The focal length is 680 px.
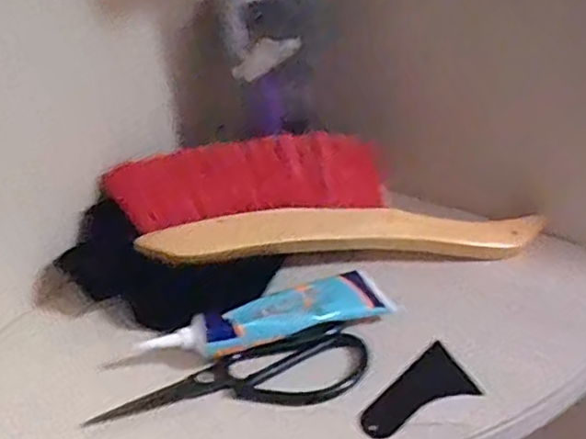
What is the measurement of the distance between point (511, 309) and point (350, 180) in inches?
6.73

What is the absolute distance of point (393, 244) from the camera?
569 millimetres

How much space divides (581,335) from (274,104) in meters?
0.31

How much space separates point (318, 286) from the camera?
0.52m

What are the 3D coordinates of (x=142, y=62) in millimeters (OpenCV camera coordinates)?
(-129, -134, 586)

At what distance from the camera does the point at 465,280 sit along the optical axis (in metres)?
0.56

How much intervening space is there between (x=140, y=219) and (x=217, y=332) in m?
0.12

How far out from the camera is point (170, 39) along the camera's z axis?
579 millimetres

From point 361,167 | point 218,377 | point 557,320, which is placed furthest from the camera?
point 361,167

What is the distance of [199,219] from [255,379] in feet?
0.46

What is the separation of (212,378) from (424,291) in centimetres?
19.0

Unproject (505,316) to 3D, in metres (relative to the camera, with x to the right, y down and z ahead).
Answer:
(0.169, 0.077, 0.533)

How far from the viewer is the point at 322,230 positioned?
0.56 m

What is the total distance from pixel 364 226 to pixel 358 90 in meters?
0.15

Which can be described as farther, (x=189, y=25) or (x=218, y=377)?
(x=189, y=25)

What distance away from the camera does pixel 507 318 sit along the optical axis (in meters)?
0.53

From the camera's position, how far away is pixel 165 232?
525mm

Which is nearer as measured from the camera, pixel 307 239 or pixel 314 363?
pixel 314 363

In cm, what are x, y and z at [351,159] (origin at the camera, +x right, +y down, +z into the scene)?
(5.2, -5.3, 59.4)

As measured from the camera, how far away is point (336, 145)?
0.59 m

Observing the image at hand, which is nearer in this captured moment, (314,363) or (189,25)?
(314,363)

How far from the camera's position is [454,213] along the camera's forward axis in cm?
65.1

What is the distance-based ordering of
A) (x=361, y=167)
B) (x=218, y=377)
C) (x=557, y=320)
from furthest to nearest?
(x=361, y=167), (x=557, y=320), (x=218, y=377)
